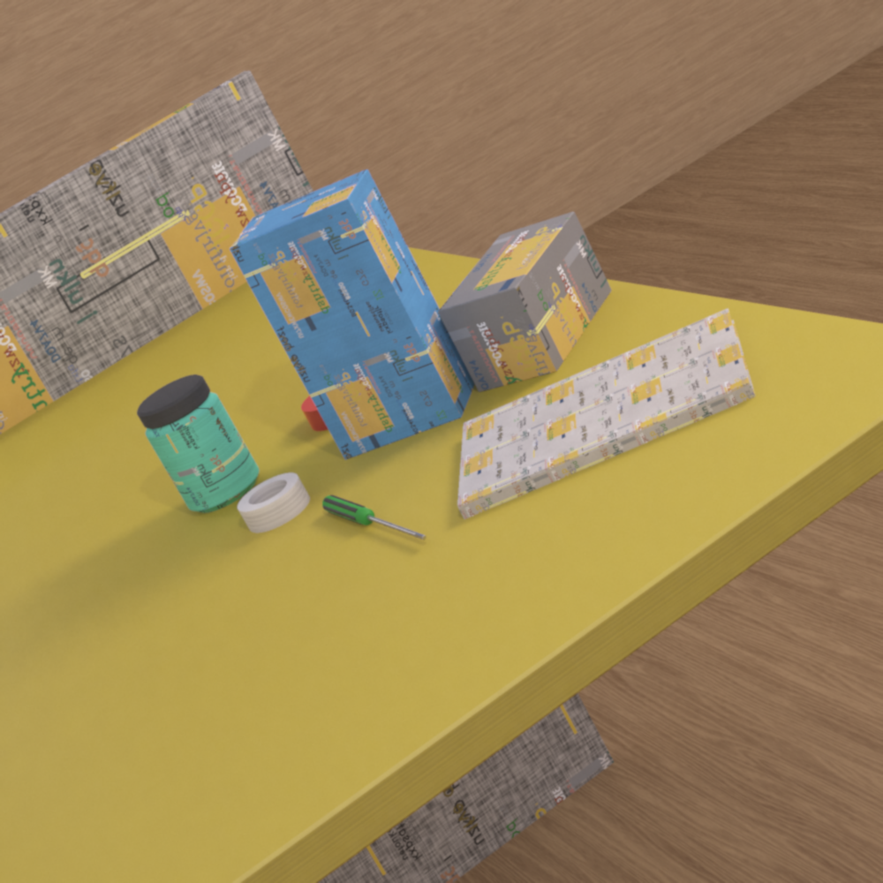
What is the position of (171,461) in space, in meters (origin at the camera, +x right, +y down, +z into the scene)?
(-0.208, 0.015, 1.494)

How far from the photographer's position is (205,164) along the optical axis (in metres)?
2.074

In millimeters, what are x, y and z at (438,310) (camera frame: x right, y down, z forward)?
(-2, -99, 1470)

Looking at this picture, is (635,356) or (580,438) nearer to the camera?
(580,438)

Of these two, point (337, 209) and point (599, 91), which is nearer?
point (337, 209)

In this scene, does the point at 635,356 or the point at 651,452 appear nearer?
the point at 651,452

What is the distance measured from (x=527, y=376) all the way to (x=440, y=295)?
0.311 m

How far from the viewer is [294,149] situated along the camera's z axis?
13.546 ft

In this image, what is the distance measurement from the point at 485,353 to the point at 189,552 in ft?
0.878

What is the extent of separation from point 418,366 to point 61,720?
1.196 ft

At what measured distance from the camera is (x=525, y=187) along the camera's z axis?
4.334 m

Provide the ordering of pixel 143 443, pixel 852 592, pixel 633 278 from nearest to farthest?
pixel 143 443 < pixel 852 592 < pixel 633 278

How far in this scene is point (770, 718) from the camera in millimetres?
2331

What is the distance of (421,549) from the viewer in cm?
126.3

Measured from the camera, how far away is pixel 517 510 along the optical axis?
1.247 metres

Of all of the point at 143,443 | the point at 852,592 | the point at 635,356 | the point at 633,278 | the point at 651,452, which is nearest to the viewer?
the point at 651,452

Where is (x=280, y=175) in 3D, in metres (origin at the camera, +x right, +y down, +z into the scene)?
(-0.175, -0.290, 2.110)

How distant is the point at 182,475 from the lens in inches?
58.96

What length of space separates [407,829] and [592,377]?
1.076 m

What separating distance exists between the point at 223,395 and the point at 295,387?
0.351 ft

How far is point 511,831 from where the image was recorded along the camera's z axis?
2359mm

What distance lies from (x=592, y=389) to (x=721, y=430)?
0.150 metres

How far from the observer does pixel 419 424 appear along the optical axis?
1.450 m
